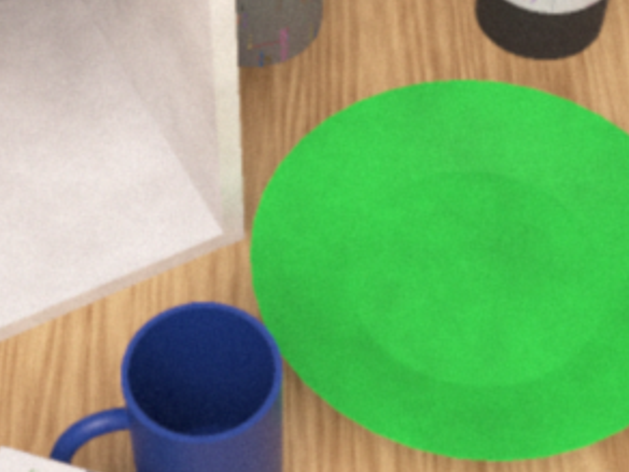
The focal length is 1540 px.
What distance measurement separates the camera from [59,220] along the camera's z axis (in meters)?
0.797

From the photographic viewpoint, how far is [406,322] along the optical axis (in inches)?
30.44

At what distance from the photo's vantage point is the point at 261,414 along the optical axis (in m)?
0.624

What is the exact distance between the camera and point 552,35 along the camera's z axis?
0.864 meters

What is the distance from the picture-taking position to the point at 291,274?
0.776 meters

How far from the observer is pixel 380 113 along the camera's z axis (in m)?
0.832

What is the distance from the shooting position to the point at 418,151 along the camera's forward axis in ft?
2.723
